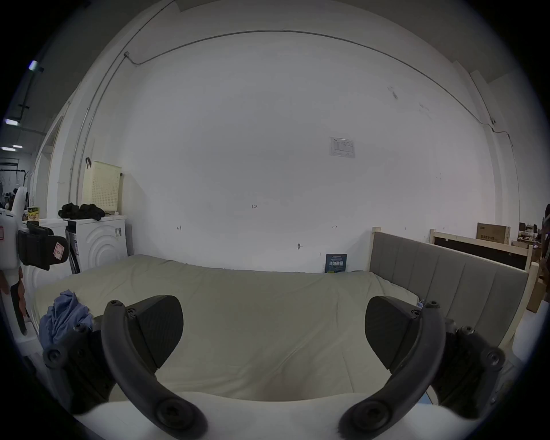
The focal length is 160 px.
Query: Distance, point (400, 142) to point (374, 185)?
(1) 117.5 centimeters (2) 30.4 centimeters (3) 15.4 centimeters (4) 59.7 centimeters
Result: 4
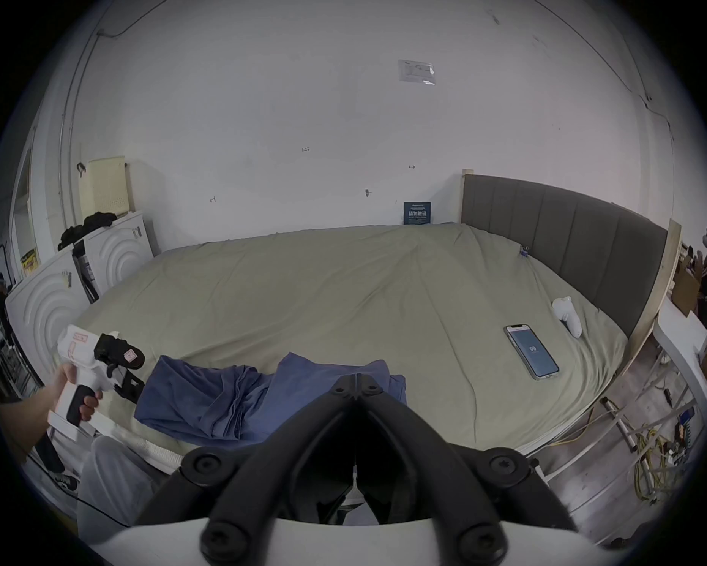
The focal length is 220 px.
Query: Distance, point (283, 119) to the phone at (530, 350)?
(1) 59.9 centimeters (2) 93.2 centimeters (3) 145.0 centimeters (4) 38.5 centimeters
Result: 3
